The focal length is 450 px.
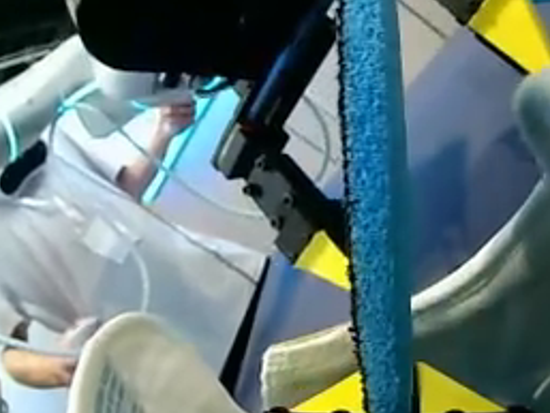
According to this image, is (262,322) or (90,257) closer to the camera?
(262,322)

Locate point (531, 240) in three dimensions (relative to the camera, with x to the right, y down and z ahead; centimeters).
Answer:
(6.2, 0.9, 9.8)

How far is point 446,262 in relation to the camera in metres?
0.304

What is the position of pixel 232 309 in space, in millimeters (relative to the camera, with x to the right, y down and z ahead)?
(-87, 194, 851)

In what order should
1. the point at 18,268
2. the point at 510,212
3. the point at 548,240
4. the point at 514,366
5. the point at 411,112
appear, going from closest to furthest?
the point at 548,240, the point at 514,366, the point at 510,212, the point at 411,112, the point at 18,268

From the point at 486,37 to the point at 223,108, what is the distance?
180.7 centimetres

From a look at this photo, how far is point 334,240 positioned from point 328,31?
0.267 feet

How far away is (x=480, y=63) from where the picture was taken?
49.6cm

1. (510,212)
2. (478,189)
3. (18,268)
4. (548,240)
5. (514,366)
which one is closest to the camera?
(548,240)

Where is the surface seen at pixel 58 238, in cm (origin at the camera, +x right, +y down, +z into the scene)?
(-42.4, 6.0, 80.1)

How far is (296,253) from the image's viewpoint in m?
0.169

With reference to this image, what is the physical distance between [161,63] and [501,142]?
27.7 centimetres

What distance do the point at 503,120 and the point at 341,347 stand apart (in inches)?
12.26

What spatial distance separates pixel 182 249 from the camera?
0.875m

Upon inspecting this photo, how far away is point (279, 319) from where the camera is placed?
61.3 cm

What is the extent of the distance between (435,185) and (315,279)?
22.4 centimetres

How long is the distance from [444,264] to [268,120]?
7.31 inches

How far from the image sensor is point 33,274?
31.28 inches

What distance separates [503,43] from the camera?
10.4 centimetres

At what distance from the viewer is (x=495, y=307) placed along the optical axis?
0.359 ft

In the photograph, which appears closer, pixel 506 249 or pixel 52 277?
pixel 506 249

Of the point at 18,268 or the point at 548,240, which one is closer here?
the point at 548,240

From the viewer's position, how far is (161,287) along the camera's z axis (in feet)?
2.716
